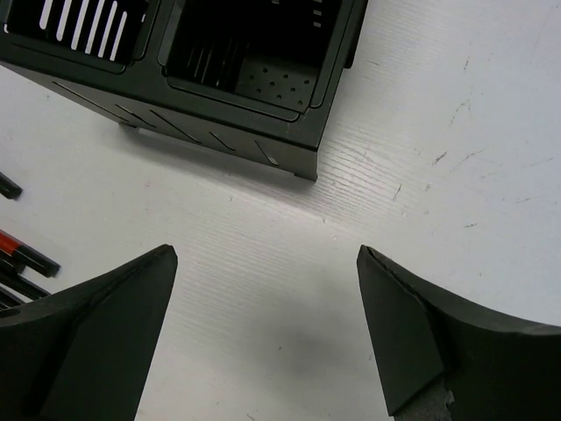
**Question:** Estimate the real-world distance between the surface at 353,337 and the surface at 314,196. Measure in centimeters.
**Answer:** The distance is about 12.1 cm.

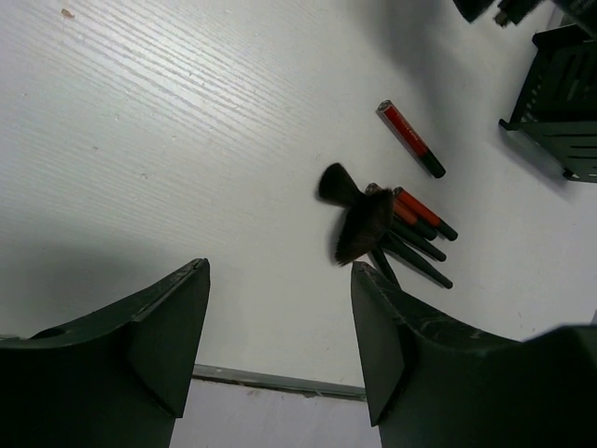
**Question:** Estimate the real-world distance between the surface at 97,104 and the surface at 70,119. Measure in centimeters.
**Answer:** The distance is about 1.9 cm.

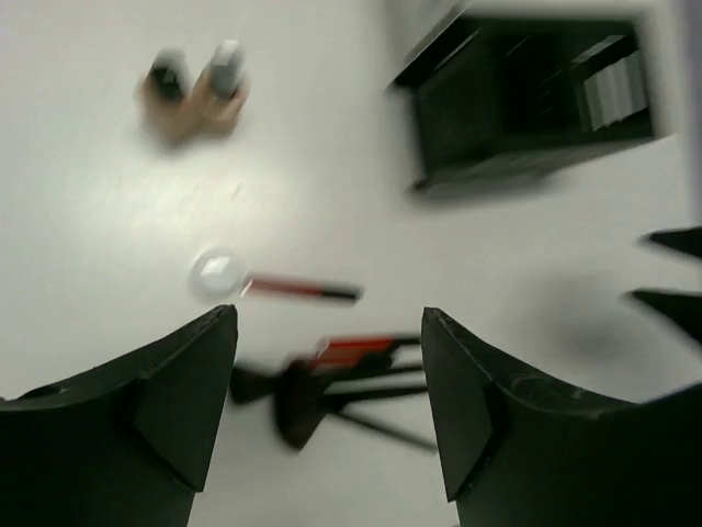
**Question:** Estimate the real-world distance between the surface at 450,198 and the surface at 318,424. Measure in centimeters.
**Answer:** The distance is about 25.7 cm.

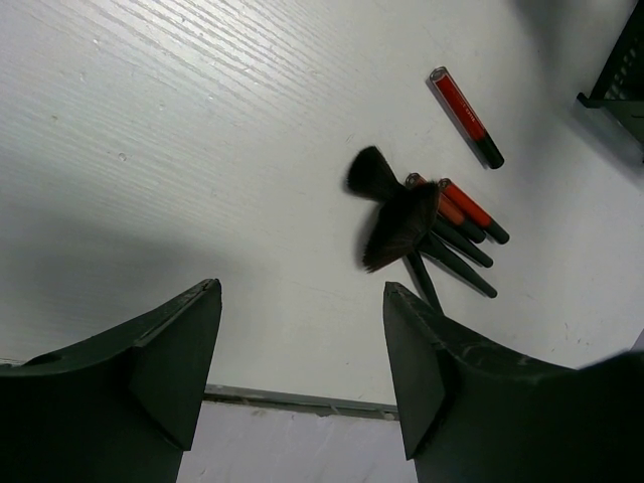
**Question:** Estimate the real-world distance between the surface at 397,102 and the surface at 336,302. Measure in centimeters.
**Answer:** The distance is about 15.6 cm.

